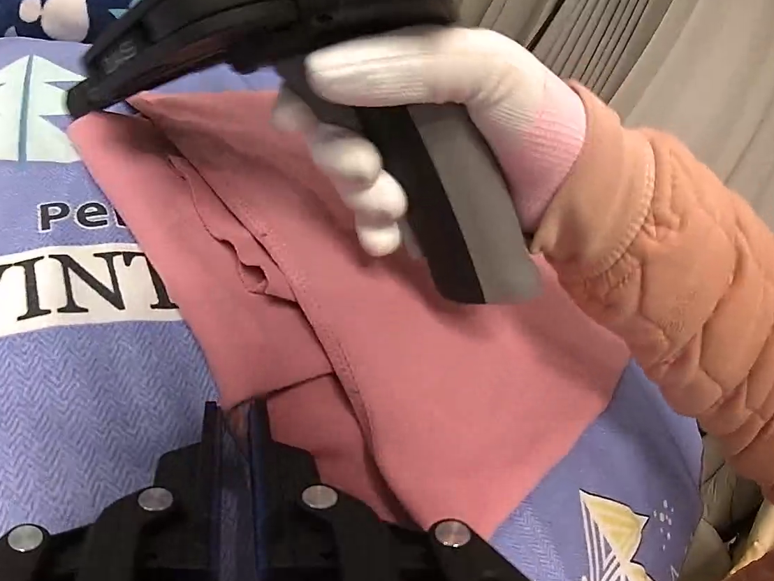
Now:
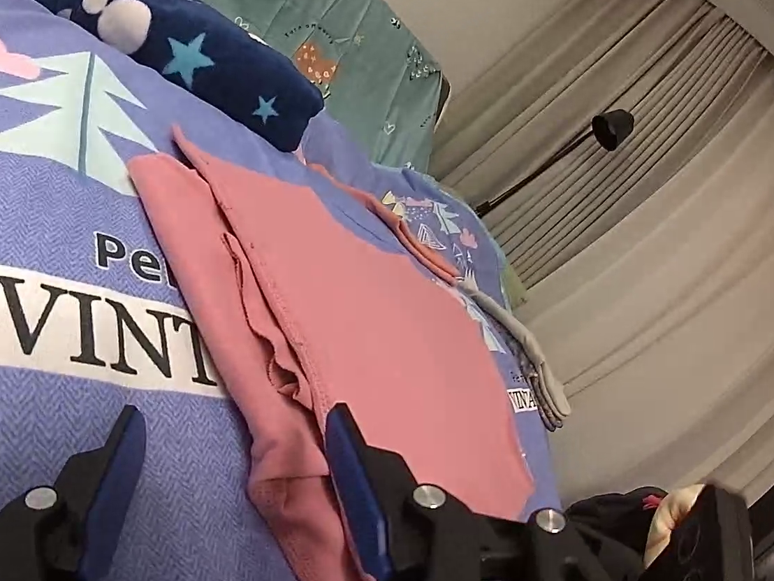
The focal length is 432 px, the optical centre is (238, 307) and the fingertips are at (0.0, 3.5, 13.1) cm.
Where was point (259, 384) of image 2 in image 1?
[226, 289]
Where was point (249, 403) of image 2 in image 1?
[215, 313]
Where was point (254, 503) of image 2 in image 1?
[233, 426]
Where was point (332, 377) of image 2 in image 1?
[306, 257]
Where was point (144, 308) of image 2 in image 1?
[92, 253]
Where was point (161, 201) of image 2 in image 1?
[103, 153]
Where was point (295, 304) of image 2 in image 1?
[254, 195]
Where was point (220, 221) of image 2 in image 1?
[166, 149]
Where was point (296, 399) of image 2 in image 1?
[271, 294]
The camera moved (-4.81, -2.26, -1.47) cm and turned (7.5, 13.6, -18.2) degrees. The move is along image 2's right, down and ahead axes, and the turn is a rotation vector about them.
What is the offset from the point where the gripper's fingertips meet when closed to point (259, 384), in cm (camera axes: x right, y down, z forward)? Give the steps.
Same point in image 1: (226, 289)
Lens distortion: small
Without the rotation = (226, 289) rotated by (-7.5, -13.6, 18.2) degrees = (120, 326)
Disparity in x = 120 - 259 = -139 px
Pixels from centre = 120 - 238 = -118 px
Depth = (focal length * move right - pixels from centre * move ahead) / disparity = (432 * (-4.81) - (-118) * (-1.47)) / (-139) = (-2077.92 - 173.46) / (-139) = -2251.38 / (-139) = 16.2 cm
Right of the camera = (x - centre x) * depth / focal length = (259 - 238) * 16.2 / 432 = 0.8 cm
Down from the camera = (y - centre y) * depth / focal length = (384 - 307) * 16.2 / 432 = 2.9 cm
Offset = (right, down, depth) - fingertips = (0.8, 2.9, 16.2) - (0.0, 3.5, 13.1) = (0.8, -0.6, 3.1) cm
If I closed now, would that point be between the fingertips? no
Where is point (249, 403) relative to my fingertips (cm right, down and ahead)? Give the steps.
Same point in image 1: (215, 313)
Lens distortion: small
Without the rotation = (215, 313) rotated by (-7.5, -13.6, 18.2) degrees = (100, 346)
Disparity in x = 100 - 249 = -149 px
Pixels from centre = 100 - 238 = -138 px
Depth = (focal length * move right - pixels from centre * move ahead) / disparity = (432 * (-4.81) - (-138) * (-1.47)) / (-149) = (-2077.92 - 202.86) / (-149) = -2280.78 / (-149) = 15.3 cm
Right of the camera = (x - centre x) * depth / focal length = (249 - 238) * 15.3 / 432 = 0.4 cm
Down from the camera = (y - centre y) * depth / focal length = (403 - 307) * 15.3 / 432 = 3.4 cm
Offset = (right, down, depth) - fingertips = (0.4, 3.4, 15.3) - (0.0, 3.5, 13.1) = (0.4, -0.1, 2.2) cm
If I closed now, would that point be between the fingertips? no
